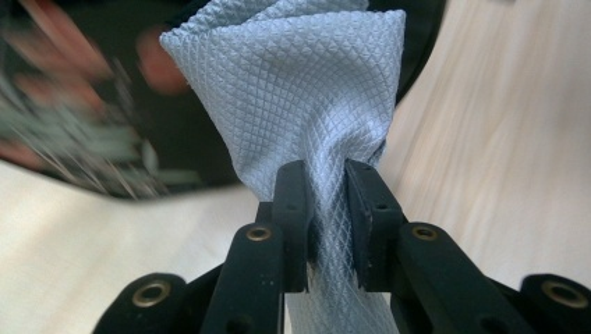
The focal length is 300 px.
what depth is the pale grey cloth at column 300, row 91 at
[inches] approx. 3.5 inches
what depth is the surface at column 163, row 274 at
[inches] approx. 2.4 inches
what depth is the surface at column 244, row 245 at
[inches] approx. 2.5 inches
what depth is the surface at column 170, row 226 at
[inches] approx. 6.0 inches
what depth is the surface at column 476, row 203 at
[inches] approx. 6.3 inches
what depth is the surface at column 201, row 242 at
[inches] approx. 5.9 inches
